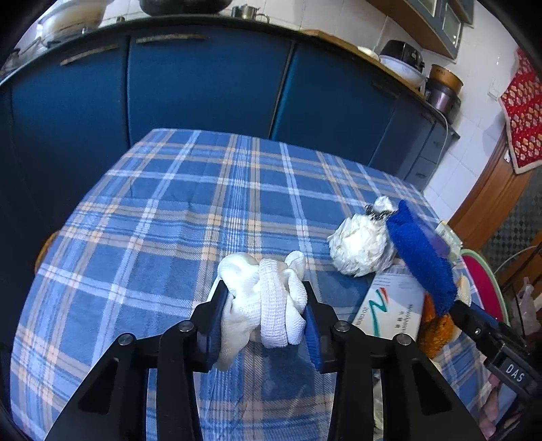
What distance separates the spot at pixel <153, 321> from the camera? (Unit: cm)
11.6 centimeters
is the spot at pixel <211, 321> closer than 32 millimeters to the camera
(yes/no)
no
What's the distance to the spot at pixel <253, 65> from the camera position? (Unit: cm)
36.8 centimeters
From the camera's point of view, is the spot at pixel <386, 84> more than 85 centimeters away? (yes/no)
no
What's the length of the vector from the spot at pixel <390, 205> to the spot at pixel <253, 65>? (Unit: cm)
42.0 centimeters
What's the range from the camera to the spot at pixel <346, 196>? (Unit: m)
0.267 meters
